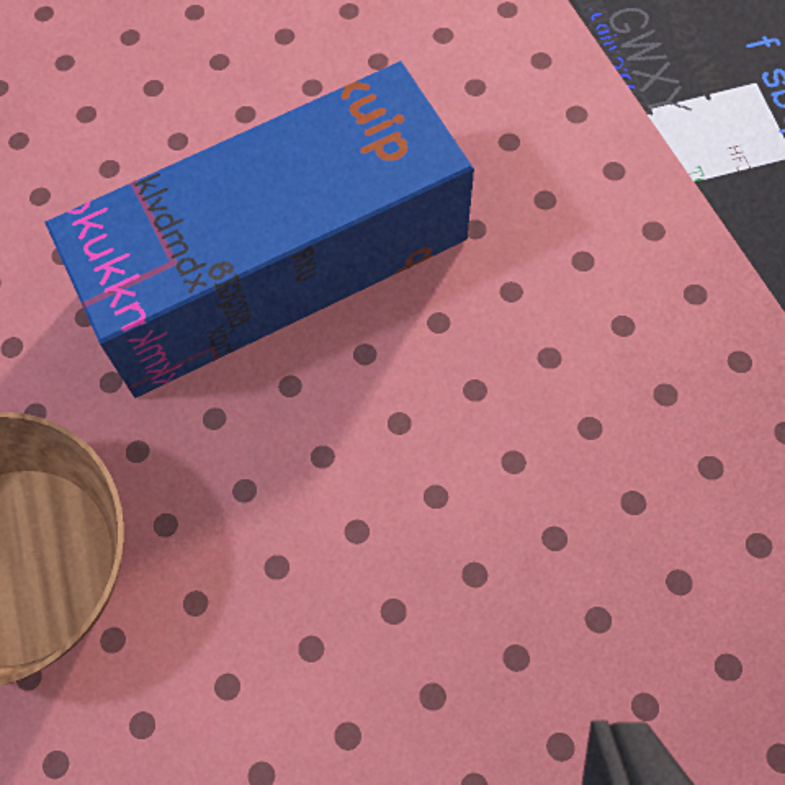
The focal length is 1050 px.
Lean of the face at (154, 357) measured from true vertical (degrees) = 0
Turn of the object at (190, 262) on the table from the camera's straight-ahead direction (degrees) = 64
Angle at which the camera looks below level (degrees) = 68
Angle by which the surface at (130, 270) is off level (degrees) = 0
